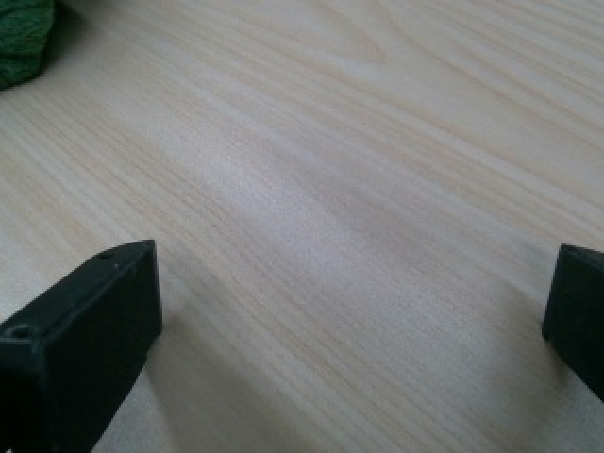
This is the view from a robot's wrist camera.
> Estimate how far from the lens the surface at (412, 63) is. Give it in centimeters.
Depth: 13.9 cm.
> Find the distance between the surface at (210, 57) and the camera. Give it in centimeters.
About 14.2 cm from the camera.
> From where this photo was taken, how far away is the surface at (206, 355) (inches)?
Depth: 3.8 in.
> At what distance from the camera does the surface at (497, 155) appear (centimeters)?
The camera is 12.1 cm from the surface at (497, 155).
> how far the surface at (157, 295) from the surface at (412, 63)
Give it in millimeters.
Approximately 111 mm.
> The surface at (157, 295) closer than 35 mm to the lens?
no
